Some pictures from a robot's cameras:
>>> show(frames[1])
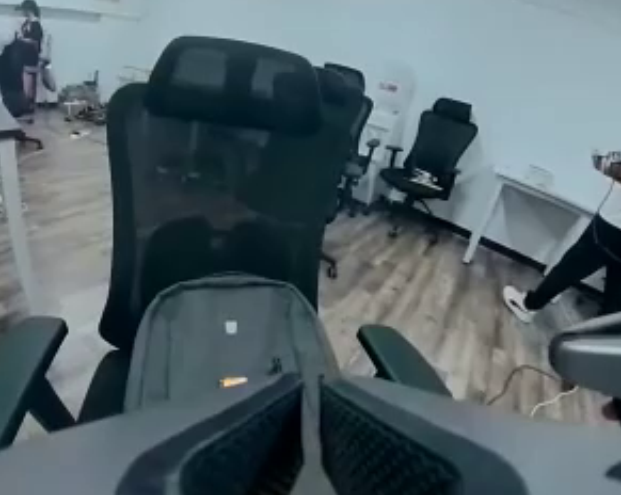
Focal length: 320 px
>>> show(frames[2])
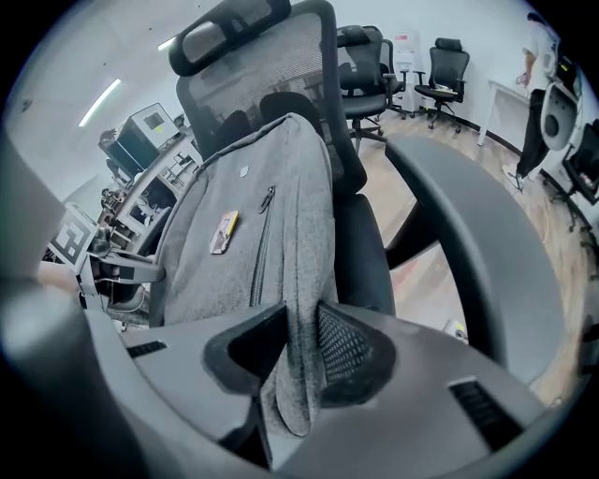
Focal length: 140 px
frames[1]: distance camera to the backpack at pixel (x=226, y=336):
54 cm.
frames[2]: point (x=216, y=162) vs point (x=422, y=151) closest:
Point (x=422, y=151).
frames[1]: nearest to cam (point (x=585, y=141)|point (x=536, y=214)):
Point (x=585, y=141).
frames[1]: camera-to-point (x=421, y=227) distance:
279 cm.
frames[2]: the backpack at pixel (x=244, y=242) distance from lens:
17 cm.
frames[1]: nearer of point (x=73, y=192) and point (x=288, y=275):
Point (x=288, y=275).
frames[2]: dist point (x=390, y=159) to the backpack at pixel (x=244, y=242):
20 cm.
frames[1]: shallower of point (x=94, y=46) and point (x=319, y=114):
Point (x=319, y=114).
